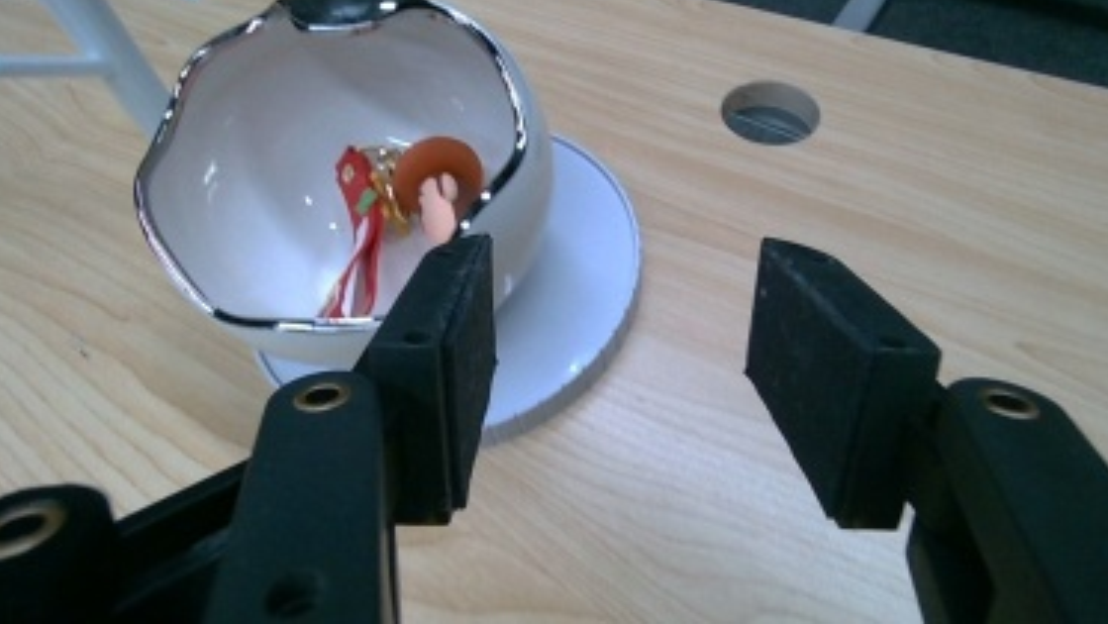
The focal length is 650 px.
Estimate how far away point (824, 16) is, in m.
1.39
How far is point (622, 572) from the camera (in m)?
0.21
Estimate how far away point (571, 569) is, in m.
0.21
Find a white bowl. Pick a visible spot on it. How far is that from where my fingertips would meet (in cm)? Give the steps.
Where the fingertips would meet: pixel (623, 304), depth ≈ 11.2 cm
White bowl: pixel (366, 66), depth ≈ 26.2 cm
Ahead = object depth − fingertip depth = 26.2 − 11.2 = 15.0 cm
Right of the fingertips ≈ -9.2 cm
Down from the fingertips ≈ -8.8 cm
Straight-line distance = √(ahead² + right² + down²) = √(15.0² + (-9.2)² + (-8.8)²) = 19.7 cm
